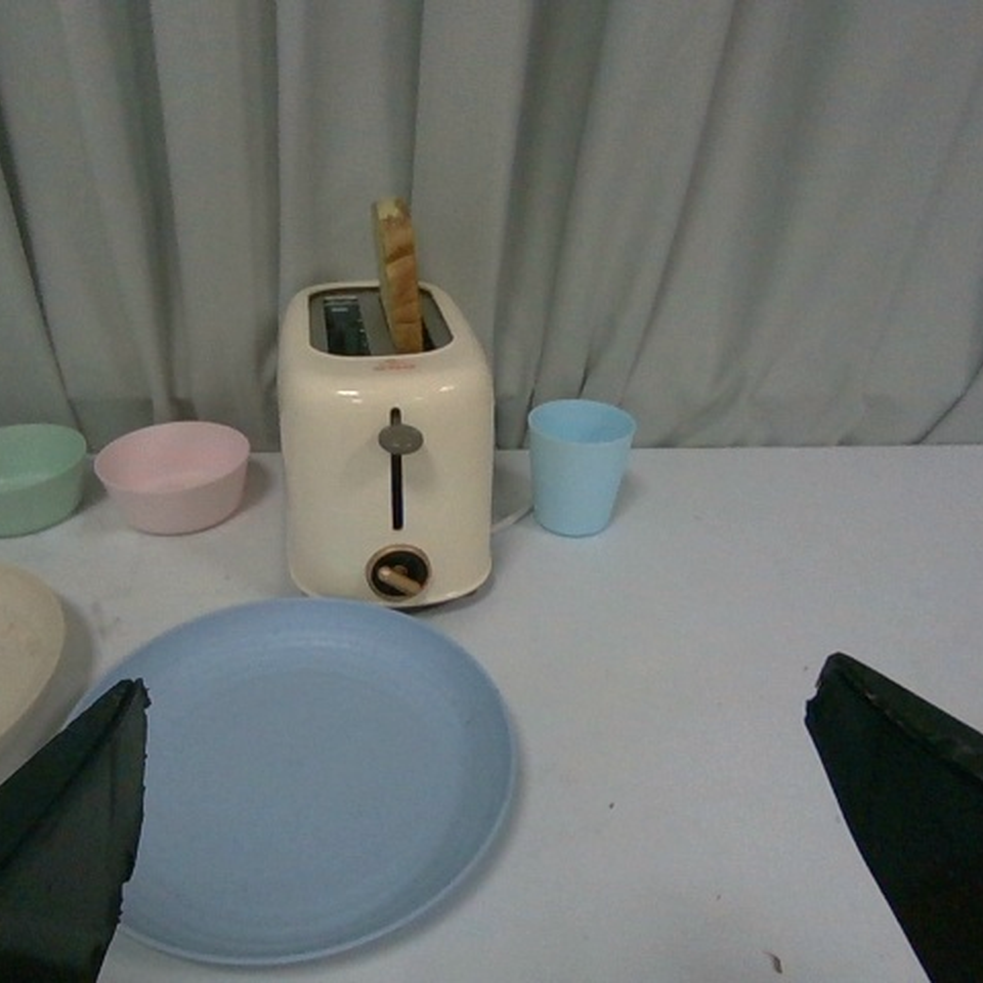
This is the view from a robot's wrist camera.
After swapping the positions of the blue cup and the cream toaster in an editor, which side of the blue cup is the cream toaster on, right or left?
Right.

Which object has less sideways clearance from the picture's left border, the cream toaster or the blue cup?
The cream toaster.

